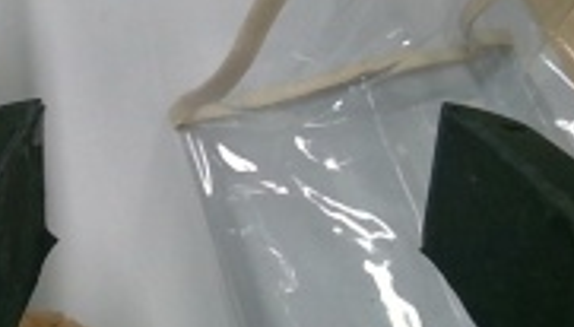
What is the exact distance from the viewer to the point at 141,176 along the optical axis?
0.333m

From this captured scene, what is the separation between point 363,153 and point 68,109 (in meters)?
0.152

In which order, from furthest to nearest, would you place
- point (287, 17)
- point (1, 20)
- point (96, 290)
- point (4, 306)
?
point (287, 17), point (1, 20), point (96, 290), point (4, 306)

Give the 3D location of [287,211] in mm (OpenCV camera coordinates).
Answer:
(-1, 22, 341)

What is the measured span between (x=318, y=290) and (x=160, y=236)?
0.250 feet

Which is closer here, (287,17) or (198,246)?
(198,246)

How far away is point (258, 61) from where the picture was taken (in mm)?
378

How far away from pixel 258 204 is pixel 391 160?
0.245 ft

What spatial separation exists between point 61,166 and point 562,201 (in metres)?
0.283

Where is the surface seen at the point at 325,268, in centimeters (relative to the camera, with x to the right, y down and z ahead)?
(1.6, 4.8, 33.2)

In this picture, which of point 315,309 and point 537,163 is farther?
point 315,309

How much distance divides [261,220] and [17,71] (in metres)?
0.149

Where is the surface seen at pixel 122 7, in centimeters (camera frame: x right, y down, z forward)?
(-9.3, -8.8, 37.5)

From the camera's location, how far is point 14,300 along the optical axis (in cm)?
8.2

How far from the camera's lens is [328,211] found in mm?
346

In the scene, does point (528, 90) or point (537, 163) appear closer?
point (537, 163)

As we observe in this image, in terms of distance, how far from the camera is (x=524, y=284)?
0.085 m

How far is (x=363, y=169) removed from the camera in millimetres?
360

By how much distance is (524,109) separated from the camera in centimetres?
39.7

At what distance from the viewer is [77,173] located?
1.072ft

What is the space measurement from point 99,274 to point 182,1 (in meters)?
0.164

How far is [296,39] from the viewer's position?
15.36 inches

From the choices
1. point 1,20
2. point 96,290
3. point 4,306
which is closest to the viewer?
point 4,306
